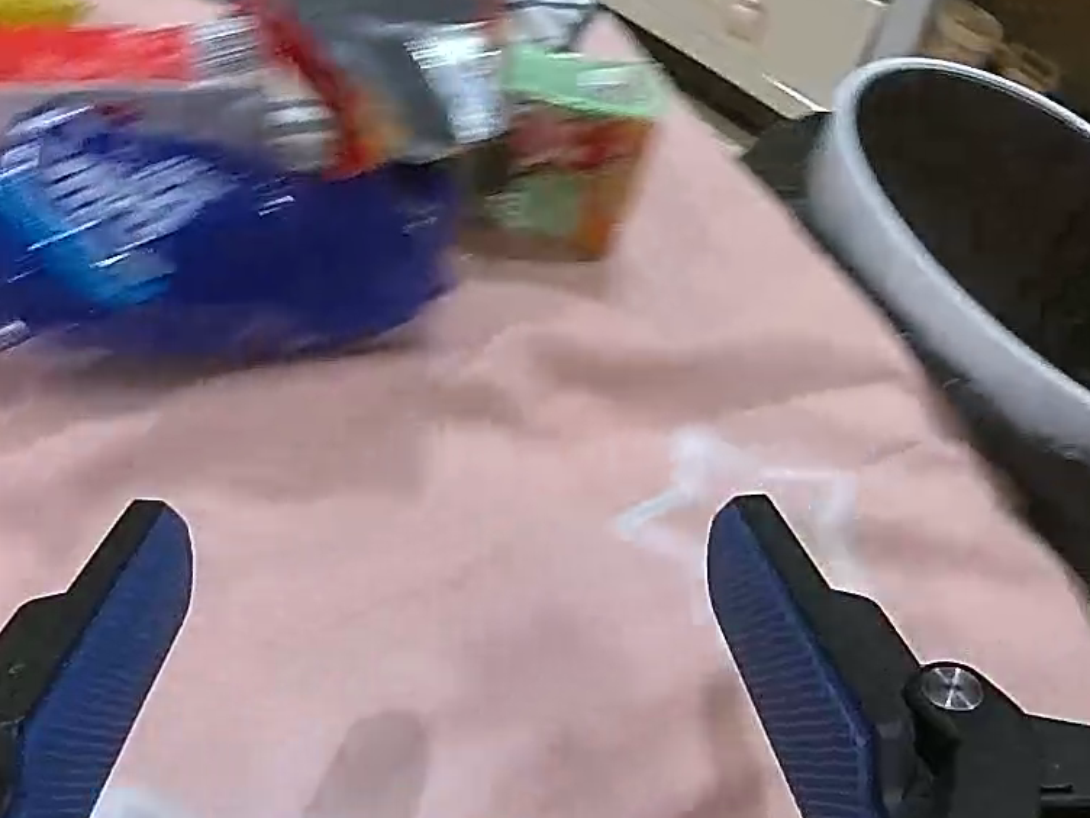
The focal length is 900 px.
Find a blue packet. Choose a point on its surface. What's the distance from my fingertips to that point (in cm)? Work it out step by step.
Where the fingertips would meet: pixel (438, 512), depth ~ 13.1 cm
Blue packet: pixel (102, 238), depth ~ 17.0 cm
Forward = object depth - fingertip depth = 17.0 - 13.1 = 3.9 cm
Right of the fingertips ~ -6.7 cm
Down from the fingertips ~ -4.3 cm
Distance = sqrt(forward**2 + right**2 + down**2) = sqrt(3.9**2 + (-6.7)**2 + (-4.3)**2) = 8.9 cm
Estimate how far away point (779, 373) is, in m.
0.224
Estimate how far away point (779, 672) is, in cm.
8.8
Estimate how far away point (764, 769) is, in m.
0.151
